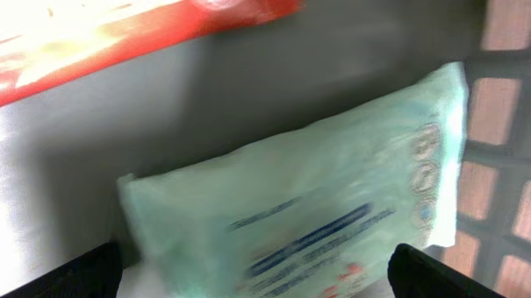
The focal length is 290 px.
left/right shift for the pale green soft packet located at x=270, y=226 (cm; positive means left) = -0.7
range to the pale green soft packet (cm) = 9.1
